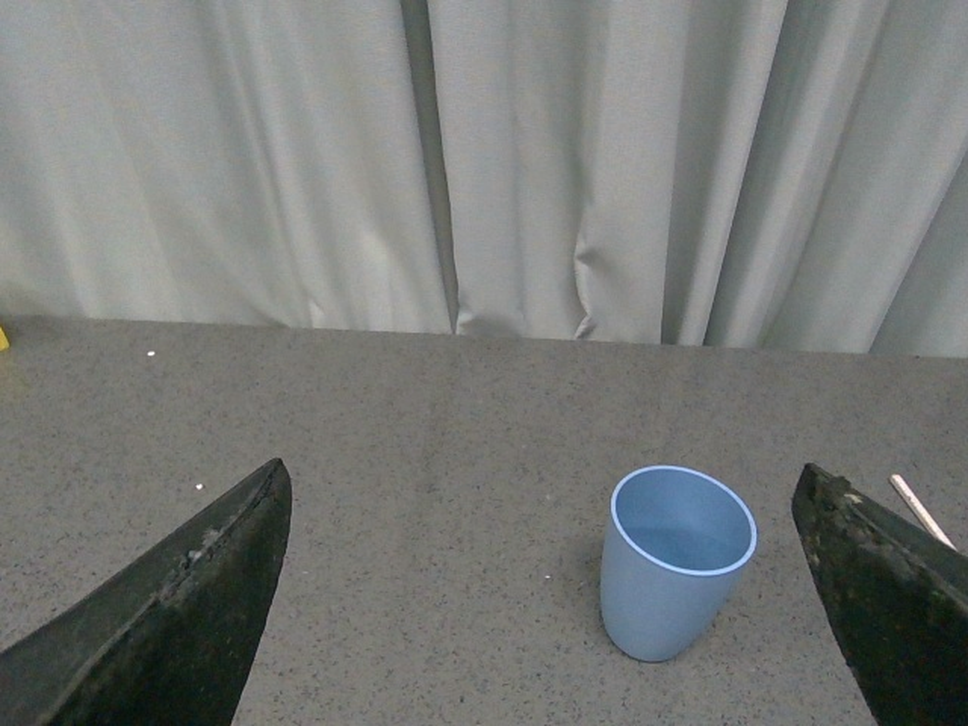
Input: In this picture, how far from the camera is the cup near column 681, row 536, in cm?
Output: 37.8 cm.
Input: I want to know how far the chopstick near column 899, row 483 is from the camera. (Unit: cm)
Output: 52.8 cm.
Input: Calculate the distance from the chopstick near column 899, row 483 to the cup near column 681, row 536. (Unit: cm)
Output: 28.5 cm.
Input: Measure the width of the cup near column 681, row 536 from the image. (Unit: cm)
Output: 7.1 cm.
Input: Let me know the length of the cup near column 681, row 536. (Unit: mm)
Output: 118 mm.
